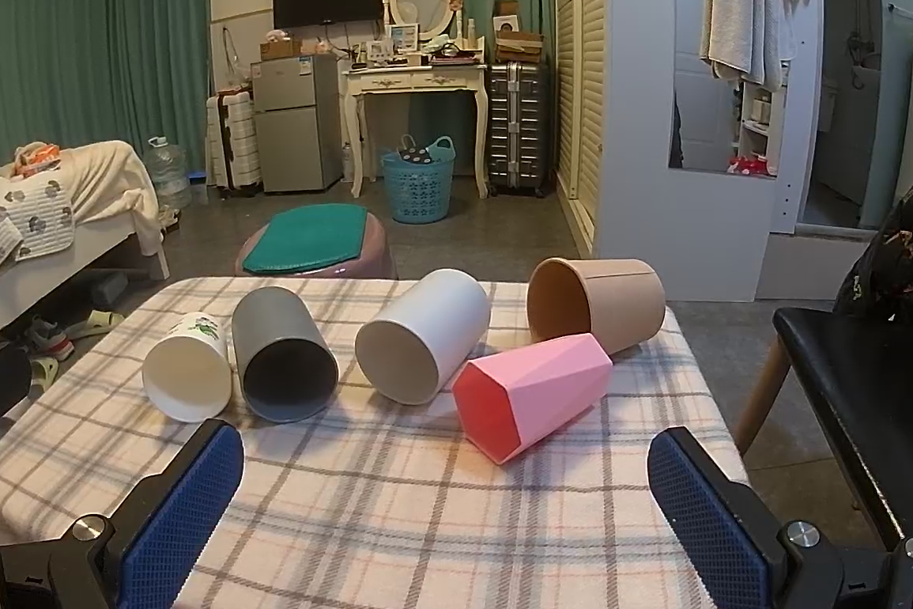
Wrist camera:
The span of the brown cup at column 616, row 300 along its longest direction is 11.6 cm.
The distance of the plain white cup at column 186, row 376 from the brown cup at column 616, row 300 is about 32.2 cm.
